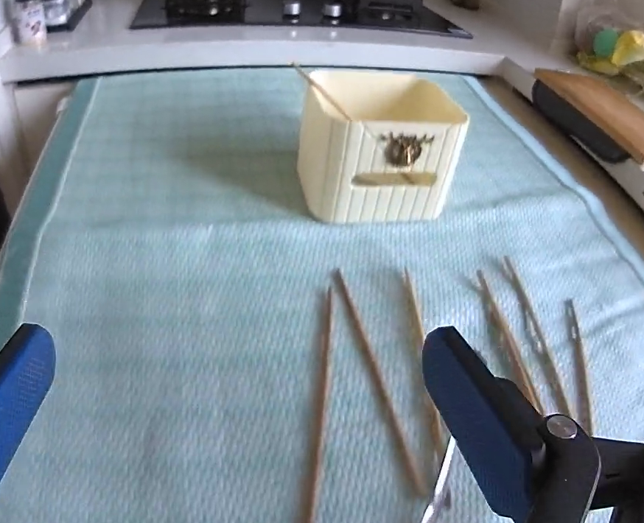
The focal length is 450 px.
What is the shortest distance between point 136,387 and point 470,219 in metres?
0.414

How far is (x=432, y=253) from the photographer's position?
0.491 m

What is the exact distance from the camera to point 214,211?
1.601ft

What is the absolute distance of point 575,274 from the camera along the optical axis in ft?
1.628

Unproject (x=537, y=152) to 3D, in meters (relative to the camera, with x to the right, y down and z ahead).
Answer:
(0.374, -0.170, 0.699)

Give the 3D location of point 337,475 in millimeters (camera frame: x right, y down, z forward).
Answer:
(17, 156, 307)

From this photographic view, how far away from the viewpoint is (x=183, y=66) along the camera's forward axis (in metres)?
0.731

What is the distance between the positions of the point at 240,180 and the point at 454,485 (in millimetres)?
405

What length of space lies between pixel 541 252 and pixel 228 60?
0.603 meters

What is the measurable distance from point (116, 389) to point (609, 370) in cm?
46.5

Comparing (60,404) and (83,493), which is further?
(60,404)

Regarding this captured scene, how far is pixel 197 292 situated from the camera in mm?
408

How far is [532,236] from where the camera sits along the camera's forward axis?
0.535 metres

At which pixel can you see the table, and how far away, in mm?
(107, 450), 286 mm

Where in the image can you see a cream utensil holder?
(379, 163)

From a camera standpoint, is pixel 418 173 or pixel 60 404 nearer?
pixel 60 404

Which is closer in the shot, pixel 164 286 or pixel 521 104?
pixel 164 286

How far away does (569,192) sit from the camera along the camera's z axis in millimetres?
611

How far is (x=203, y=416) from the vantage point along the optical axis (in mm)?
323
